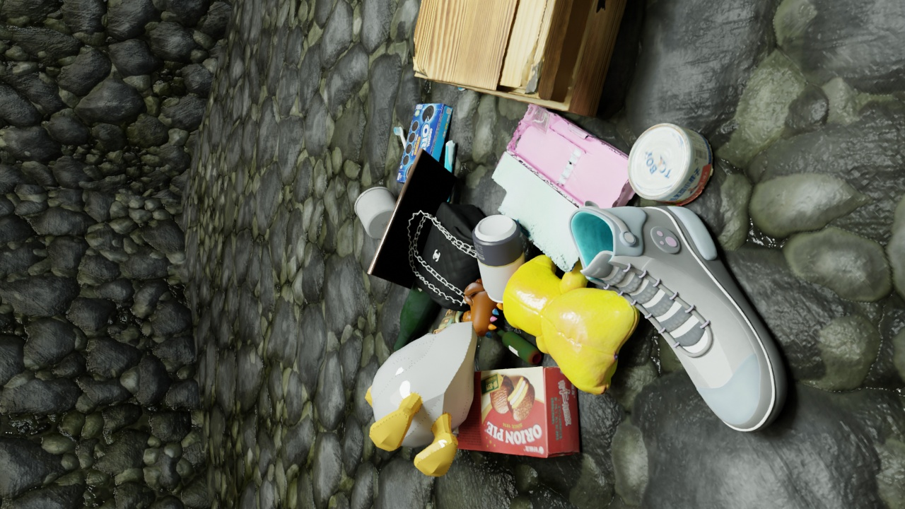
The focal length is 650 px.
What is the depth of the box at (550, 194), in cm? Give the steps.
Endpoints: (527, 108), (632, 198)
Physical size: about 18.3 cm
Size in the image = sqrt((632 - 527)^2 + (198 - 108)^2) = 138 px
Depth = focal length * physical size / size in the image = 650 * 18.3 / 138 = 86.2 cm
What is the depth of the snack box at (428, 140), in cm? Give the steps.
Endpoints: (428, 103), (404, 183)
Physical size: about 15.0 cm
Size in the image = sqrt((428 - 404)^2 + (183 - 103)^2) = 84 px
Depth = focal length * physical size / size in the image = 650 * 15.0 / 84 = 116.1 cm
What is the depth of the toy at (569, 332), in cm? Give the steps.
Endpoints: (508, 281), (617, 364)
Physical size: about 17.2 cm
Size in the image = sqrt((617 - 508)^2 + (364 - 281)^2) = 137 px
Depth = focal length * physical size / size in the image = 650 * 17.2 / 137 = 81.6 cm
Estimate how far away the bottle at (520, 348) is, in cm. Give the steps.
Endpoints: (494, 328), (540, 362)
Physical size: about 8.3 cm
Size in the image = sqrt((540 - 494)^2 + (362 - 328)^2) = 57 px
Depth = focal length * physical size / size in the image = 650 * 8.3 / 57 = 94.6 cm
